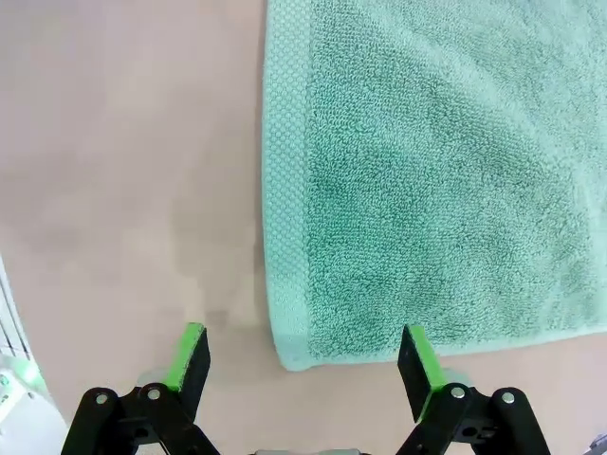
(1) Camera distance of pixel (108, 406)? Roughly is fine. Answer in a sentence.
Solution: The camera is 3 inches from pixel (108, 406).
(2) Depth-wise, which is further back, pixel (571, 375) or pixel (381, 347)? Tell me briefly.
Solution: Pixel (571, 375), I'd say.
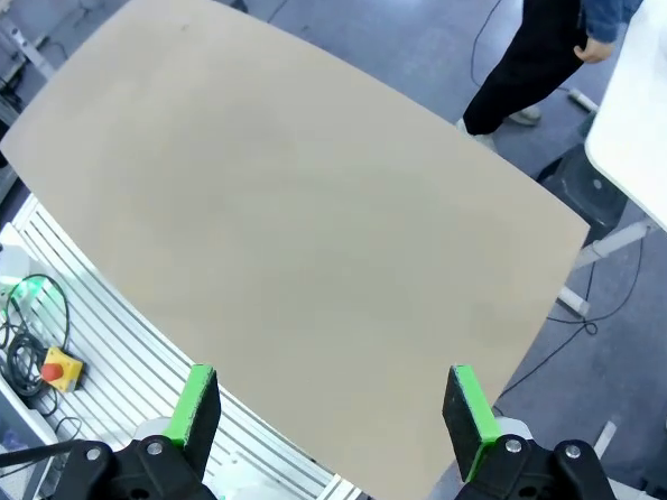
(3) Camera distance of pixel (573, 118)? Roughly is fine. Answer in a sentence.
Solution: The camera is 67 inches from pixel (573, 118).
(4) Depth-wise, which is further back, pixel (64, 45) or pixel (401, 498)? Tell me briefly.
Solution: Pixel (64, 45), I'd say.
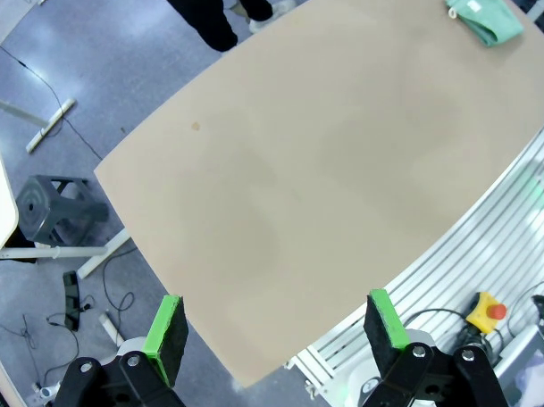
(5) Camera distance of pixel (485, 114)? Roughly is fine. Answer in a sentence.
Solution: The camera is 23 inches from pixel (485, 114).
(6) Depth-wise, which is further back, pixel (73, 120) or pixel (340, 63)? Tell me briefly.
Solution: Pixel (73, 120), I'd say.
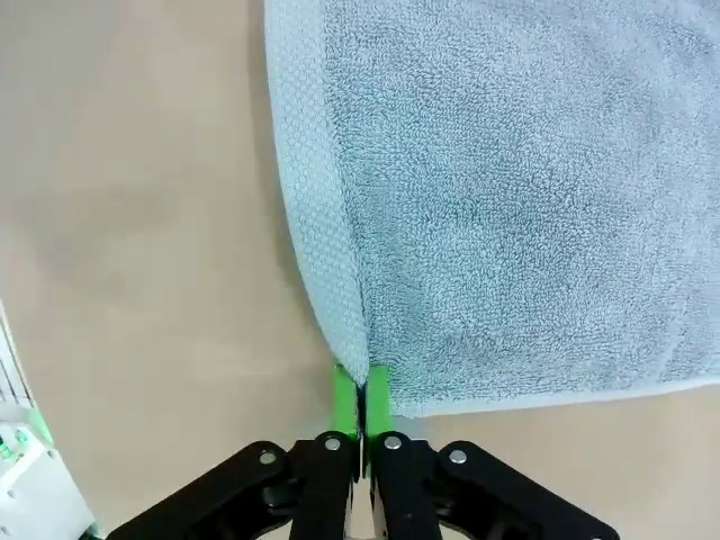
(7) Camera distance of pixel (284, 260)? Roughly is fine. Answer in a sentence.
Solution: The camera is 5 inches from pixel (284, 260).
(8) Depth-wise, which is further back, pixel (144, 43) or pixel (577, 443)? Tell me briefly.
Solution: Pixel (577, 443), I'd say.
